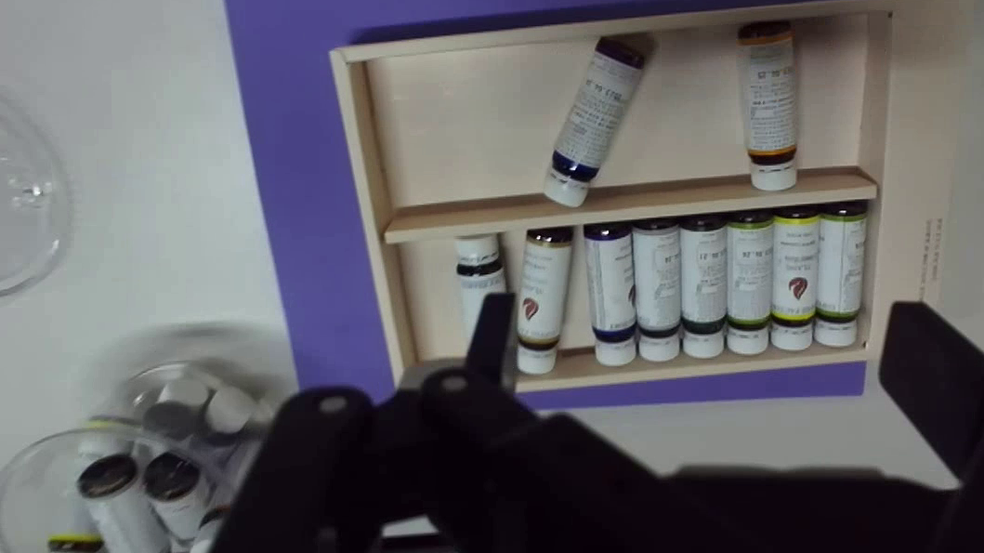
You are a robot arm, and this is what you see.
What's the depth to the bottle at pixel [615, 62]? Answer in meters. 0.311 meters
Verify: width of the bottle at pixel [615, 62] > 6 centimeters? no
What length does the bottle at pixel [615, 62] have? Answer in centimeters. 8.0 centimeters
